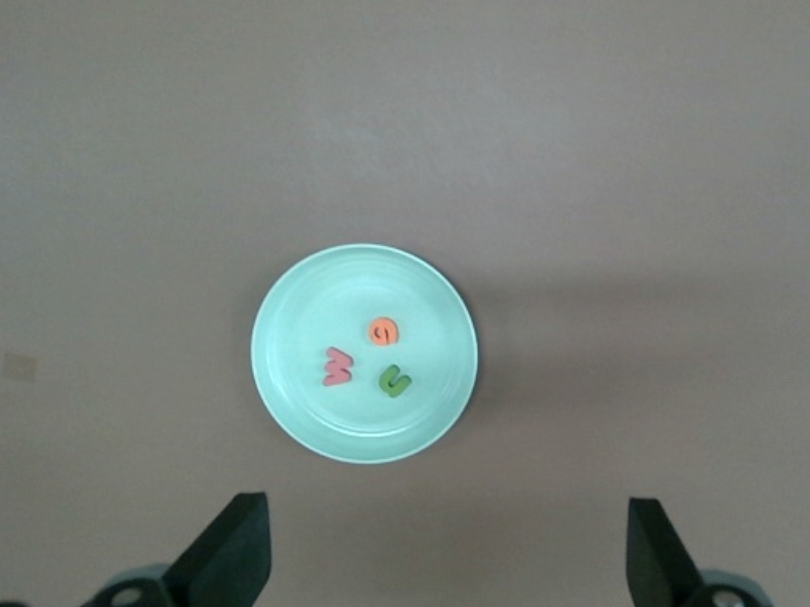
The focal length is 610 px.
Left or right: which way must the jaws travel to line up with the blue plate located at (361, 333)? left
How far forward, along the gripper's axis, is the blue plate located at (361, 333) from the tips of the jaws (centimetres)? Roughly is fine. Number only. 39
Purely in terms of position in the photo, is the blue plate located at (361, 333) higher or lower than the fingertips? higher
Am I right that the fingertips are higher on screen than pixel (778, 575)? yes
